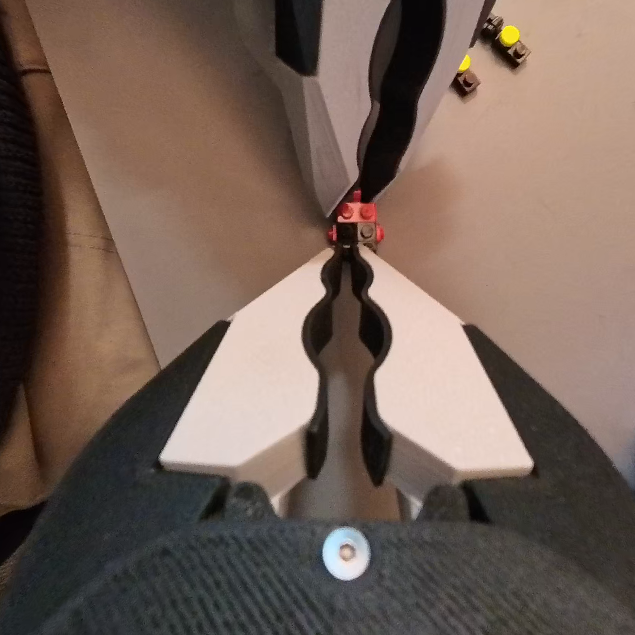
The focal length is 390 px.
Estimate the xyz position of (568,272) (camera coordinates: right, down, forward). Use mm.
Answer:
(113, -21, 165)

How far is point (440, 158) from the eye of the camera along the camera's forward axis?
16.3 cm

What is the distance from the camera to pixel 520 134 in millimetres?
163

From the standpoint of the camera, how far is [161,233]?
16.4cm

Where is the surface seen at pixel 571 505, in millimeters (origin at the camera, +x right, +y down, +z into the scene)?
(39, 28, 59)

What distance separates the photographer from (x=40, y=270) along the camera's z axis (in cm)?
20.3

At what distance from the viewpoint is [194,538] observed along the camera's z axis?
2.19 inches

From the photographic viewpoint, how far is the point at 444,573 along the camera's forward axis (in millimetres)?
50

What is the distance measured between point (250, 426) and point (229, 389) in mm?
10

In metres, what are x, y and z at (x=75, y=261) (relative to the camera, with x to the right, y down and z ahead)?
(-0.117, -0.029, 0.201)

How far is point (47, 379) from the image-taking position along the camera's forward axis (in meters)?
0.217

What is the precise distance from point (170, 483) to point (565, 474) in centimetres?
6.3

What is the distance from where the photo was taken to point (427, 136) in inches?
6.42

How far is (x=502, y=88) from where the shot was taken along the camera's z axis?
0.162 m
